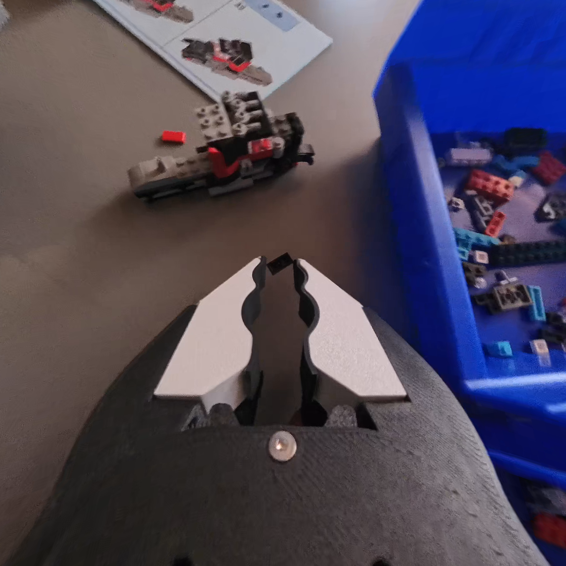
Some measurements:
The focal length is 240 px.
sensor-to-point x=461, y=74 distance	0.16 metres
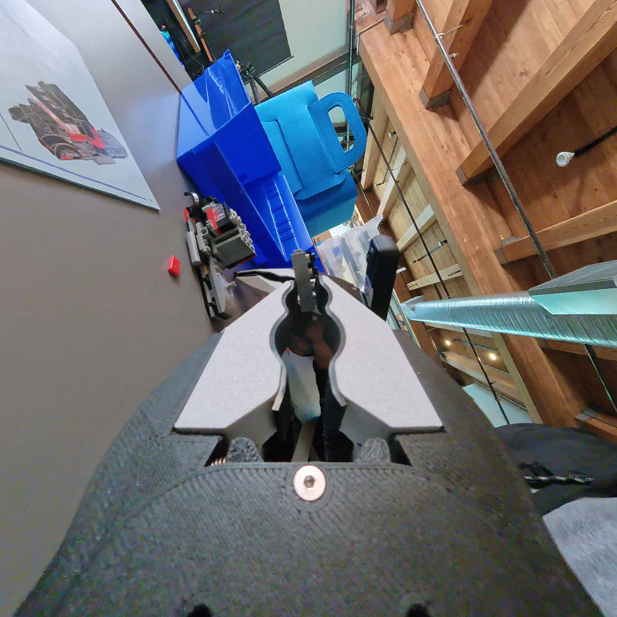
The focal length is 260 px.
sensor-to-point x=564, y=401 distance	3.37 metres
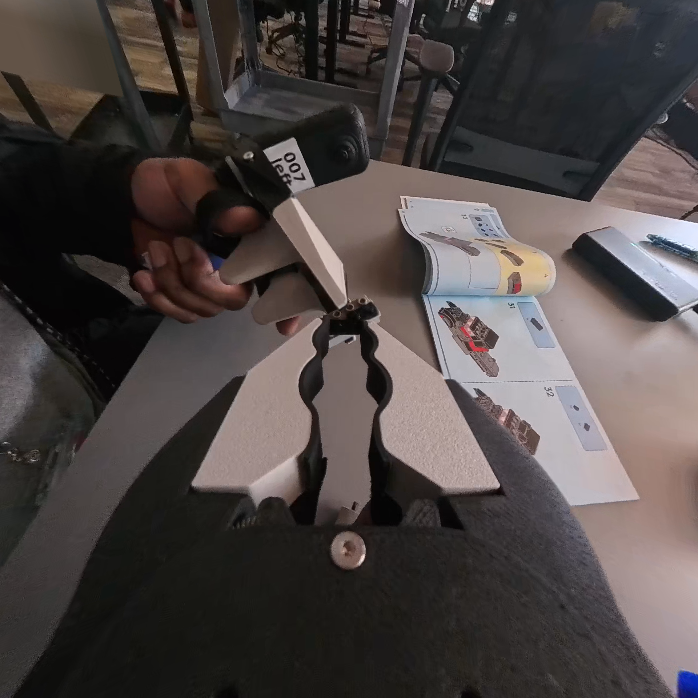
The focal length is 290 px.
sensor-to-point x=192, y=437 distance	0.07 metres
